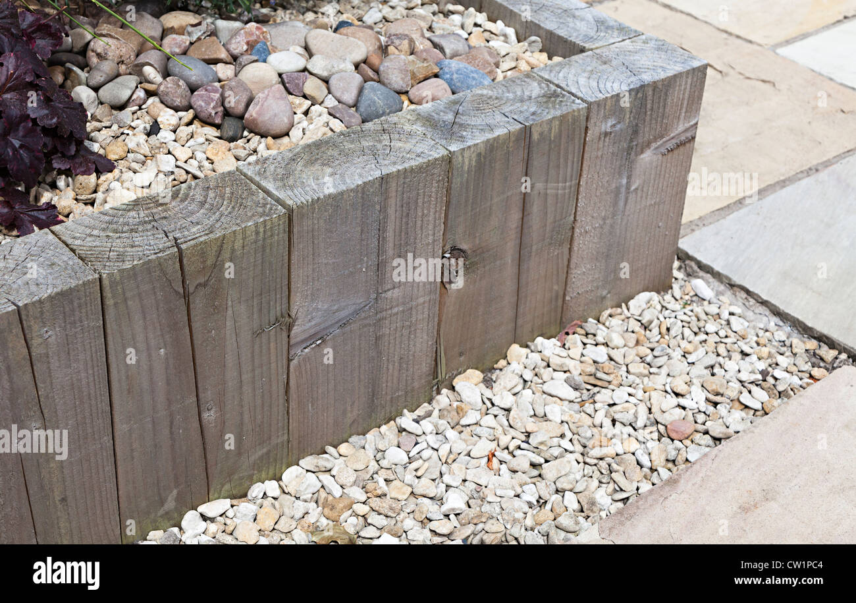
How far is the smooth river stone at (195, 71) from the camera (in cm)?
246.3
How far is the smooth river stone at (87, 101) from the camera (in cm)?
237.9
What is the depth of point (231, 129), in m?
2.365
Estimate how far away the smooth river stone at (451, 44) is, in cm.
277.1
